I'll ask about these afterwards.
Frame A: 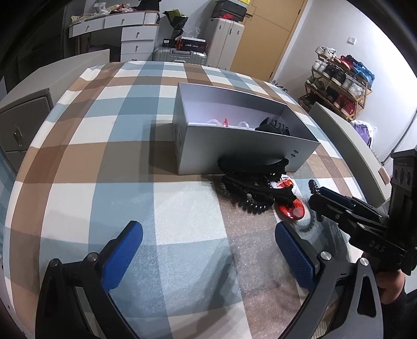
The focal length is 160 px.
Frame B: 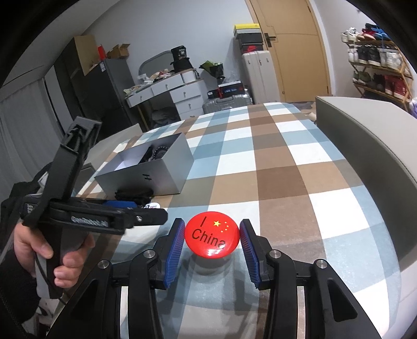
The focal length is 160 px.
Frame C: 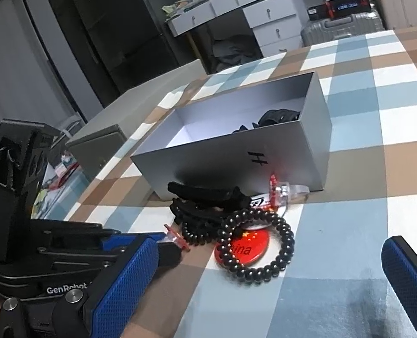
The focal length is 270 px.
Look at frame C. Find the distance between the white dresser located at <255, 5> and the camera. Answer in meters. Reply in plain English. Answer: It's 1.496 m away.
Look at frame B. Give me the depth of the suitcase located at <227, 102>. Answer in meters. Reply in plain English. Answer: About 1.356 m.
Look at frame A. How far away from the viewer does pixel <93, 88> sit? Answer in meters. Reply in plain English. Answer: 0.242 m or so.
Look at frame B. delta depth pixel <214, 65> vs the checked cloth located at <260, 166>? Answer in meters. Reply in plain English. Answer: Something like 1.244 m.
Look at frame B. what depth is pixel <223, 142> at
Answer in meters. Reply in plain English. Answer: Approximately 0.344 m.
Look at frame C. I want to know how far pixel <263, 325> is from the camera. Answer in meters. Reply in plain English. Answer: It's roughly 0.134 m from the lens.
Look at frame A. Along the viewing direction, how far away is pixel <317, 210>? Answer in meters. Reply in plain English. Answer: It's about 0.142 m away.
